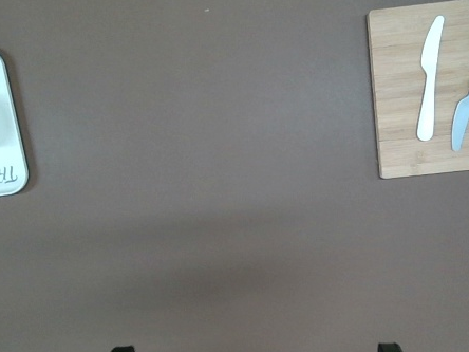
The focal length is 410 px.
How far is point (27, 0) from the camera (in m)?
0.591
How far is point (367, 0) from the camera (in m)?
0.584
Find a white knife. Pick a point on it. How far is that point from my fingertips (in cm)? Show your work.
Where the fingertips would meet: at (257, 351), depth ≈ 16.4 cm
White knife: at (431, 48), depth ≈ 57.8 cm
Ahead = object depth - fingertip depth = 57.8 - 16.4 = 41.4 cm
Right of the fingertips ≈ 22.0 cm
Down from the fingertips ≈ -27.9 cm
Total distance = √(ahead² + right² + down²) = √(41.4² + 22.0² + (-27.9)²) = 54.6 cm
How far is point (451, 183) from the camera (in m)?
0.614
